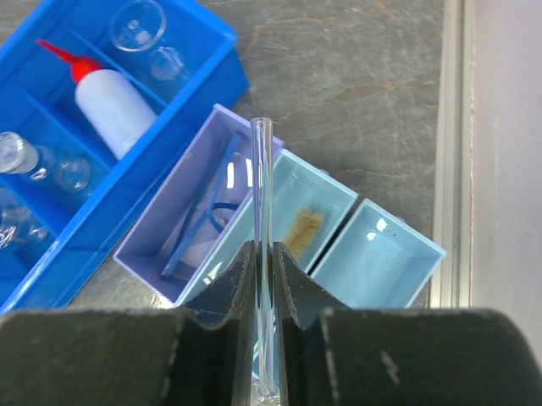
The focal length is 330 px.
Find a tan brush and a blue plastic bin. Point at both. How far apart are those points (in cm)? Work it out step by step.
Tan brush: pixel (301, 234), depth ≈ 32.0 cm
Blue plastic bin: pixel (55, 117), depth ≈ 34.3 cm
Offset across the image ≈ 28.2 cm
Depth offset = 34.3 - 32.0 = 2.3 cm
Distance = √(offset across the image² + depth offset²) = √(28.2² + 2.3²) = 28.3 cm
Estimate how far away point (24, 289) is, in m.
0.28
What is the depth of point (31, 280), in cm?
28.4
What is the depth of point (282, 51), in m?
0.38
